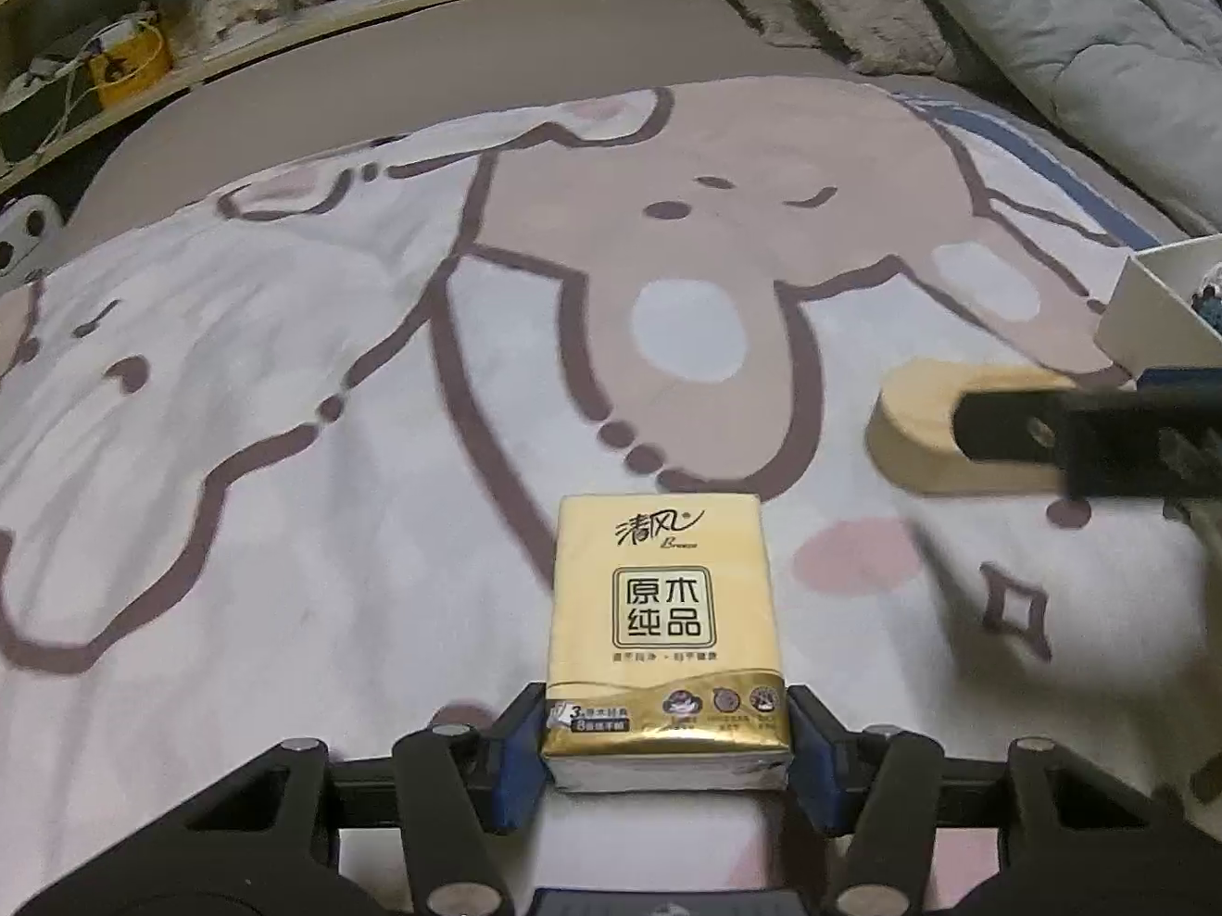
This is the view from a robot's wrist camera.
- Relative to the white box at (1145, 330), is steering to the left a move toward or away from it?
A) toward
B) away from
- B
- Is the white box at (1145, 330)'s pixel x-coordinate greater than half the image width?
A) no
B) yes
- B
